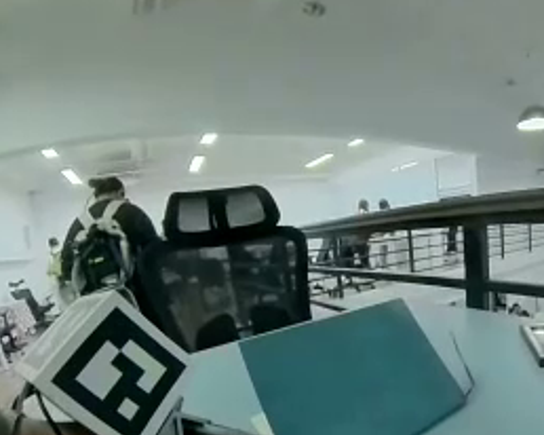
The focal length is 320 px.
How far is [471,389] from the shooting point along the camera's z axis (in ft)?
0.93

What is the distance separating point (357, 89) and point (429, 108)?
3.434 feet

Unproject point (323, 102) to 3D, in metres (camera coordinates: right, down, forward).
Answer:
(0.521, -1.293, 3.634)

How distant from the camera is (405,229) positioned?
958 mm

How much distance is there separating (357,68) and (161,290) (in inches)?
132.83

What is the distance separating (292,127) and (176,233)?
2953mm

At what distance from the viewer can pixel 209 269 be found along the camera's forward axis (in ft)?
3.22

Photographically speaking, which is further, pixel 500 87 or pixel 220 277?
pixel 500 87

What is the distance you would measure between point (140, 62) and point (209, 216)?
2.83 m

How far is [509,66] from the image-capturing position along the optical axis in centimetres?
331.3

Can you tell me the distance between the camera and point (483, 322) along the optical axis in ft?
1.61

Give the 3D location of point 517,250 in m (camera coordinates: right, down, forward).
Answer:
(3.995, 0.353, 4.260)

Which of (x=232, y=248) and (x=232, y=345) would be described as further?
(x=232, y=248)

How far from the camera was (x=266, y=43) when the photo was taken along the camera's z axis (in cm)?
327.2

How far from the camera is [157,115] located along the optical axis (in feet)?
11.02

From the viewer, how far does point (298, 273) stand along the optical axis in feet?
3.43

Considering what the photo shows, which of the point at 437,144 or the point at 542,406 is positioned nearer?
the point at 542,406

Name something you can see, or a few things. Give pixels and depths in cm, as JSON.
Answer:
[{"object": "tilted cover", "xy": [355, 370], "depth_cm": 28.5}]
